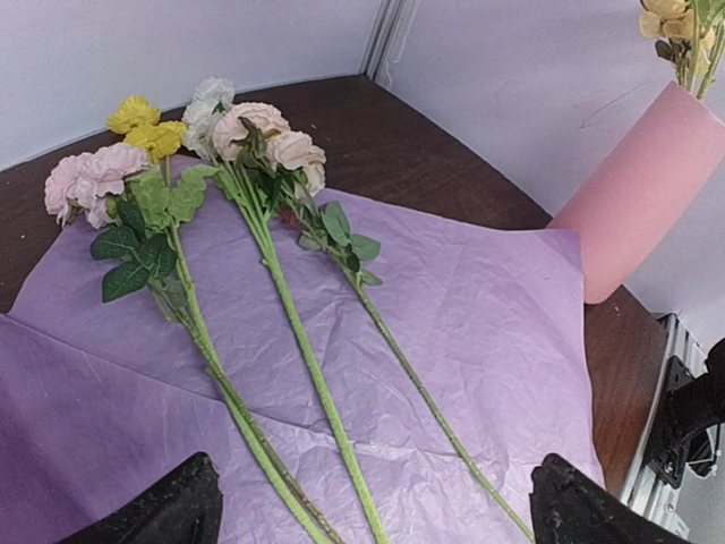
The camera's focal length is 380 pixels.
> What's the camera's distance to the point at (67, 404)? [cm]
20.2 cm.
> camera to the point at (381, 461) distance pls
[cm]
25.1 cm.
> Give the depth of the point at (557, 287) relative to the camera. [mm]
393 mm.
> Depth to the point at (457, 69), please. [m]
0.589 m.
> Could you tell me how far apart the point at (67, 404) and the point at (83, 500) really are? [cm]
7.0 cm.
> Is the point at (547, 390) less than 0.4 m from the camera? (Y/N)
Y.
